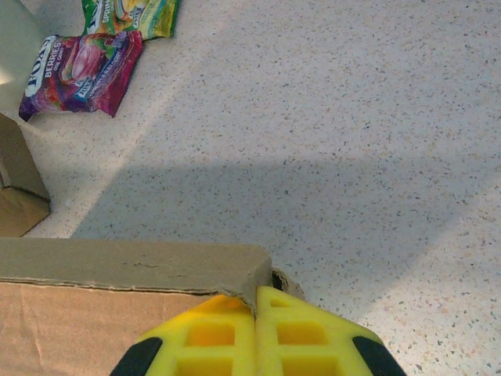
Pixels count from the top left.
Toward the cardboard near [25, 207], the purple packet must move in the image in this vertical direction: down.
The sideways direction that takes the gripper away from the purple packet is right.
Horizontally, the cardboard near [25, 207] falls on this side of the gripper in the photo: left
